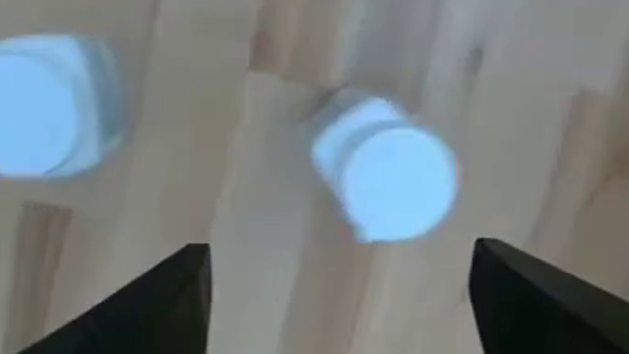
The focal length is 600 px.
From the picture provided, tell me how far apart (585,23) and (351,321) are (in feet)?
0.603

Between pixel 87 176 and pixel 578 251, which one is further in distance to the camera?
pixel 578 251

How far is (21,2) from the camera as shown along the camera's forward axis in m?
0.247

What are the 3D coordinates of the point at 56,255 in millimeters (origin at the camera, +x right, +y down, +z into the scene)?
(-122, 37, 276)

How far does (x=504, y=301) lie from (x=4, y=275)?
255 mm

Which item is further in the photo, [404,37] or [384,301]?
[384,301]

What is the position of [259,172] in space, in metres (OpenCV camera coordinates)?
(-0.026, -0.002, 0.280)

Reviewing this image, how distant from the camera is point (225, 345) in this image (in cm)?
30.0

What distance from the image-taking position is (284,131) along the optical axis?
0.277 meters

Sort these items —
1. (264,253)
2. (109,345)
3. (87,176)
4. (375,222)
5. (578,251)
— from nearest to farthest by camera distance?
(109,345)
(375,222)
(87,176)
(264,253)
(578,251)

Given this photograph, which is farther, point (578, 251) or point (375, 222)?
point (578, 251)

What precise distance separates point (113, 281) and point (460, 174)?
17.6 centimetres

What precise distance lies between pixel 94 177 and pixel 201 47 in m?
0.078

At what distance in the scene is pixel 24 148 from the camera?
18.2 centimetres

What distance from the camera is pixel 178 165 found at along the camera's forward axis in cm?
27.4

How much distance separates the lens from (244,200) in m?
0.283

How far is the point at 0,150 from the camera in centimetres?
18.1

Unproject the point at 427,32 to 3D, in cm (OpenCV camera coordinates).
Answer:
(5.1, -6.7, 27.5)

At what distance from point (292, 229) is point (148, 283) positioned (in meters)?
0.205

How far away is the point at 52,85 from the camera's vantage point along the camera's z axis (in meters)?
0.179

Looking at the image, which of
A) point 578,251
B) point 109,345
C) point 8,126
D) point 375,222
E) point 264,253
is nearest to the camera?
point 109,345

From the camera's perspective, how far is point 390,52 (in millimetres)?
275

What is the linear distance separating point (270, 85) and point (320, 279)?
99mm
